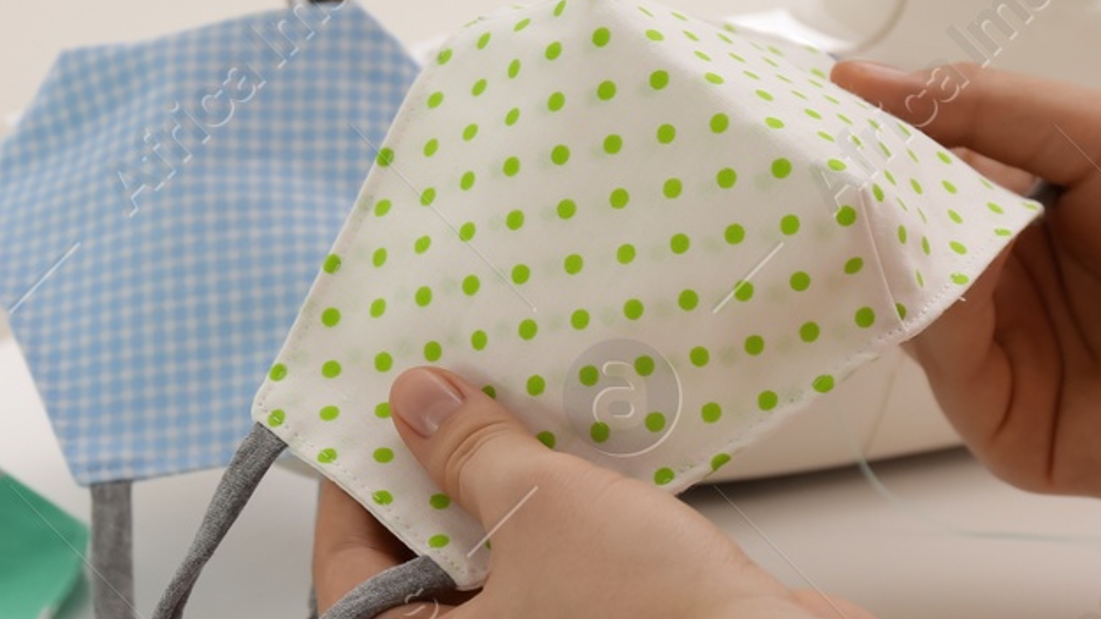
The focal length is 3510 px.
<question>camera to the green polka dot fabric mask at <602, 276> distance pls
No need to be exact.</question>
<answer>Somewhere near 657mm.</answer>
<question>What's the z-distance of the blue gingham fabric mask at <176, 247> from the camera? No need to be exact.</question>
<answer>It's about 740mm away.</answer>
<question>How far is the green polka dot fabric mask at <602, 276> away from the blue gingham fabric mask at <176, 247>? No need to be exact.</question>
<answer>About 117mm apart.</answer>
